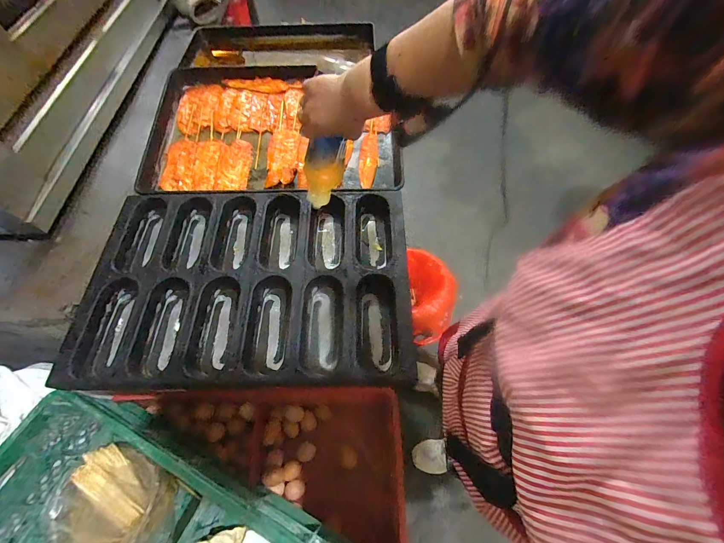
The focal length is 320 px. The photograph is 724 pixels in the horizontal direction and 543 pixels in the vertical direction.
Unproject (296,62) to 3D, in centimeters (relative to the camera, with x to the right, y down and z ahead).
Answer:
(-23.7, -75.7, 115.2)

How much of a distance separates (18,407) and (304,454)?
56.0 cm

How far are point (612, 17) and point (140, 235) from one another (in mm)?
796

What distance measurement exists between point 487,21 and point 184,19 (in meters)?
1.41

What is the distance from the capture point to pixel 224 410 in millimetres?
759

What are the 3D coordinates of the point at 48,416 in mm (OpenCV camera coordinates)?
(-540, 250, 547)

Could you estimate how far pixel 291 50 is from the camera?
1112 mm

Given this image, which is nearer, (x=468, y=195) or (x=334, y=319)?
(x=334, y=319)

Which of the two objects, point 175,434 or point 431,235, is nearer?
point 175,434

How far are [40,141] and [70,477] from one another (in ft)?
2.37

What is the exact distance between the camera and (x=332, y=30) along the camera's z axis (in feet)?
3.48

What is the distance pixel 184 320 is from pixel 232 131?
50.9cm

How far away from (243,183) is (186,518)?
68.2cm

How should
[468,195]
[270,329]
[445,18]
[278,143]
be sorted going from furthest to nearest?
[468,195]
[278,143]
[270,329]
[445,18]

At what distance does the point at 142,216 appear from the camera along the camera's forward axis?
2.285ft

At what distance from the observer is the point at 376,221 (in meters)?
0.69

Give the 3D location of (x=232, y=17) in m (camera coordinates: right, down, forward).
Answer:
(-0.666, -1.309, 1.637)

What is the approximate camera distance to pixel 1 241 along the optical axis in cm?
73.9

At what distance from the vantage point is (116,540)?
0.55 m

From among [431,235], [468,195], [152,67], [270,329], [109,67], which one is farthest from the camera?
[468,195]

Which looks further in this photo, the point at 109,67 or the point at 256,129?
the point at 109,67

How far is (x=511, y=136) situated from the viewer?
158.1cm

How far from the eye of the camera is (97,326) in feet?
1.91
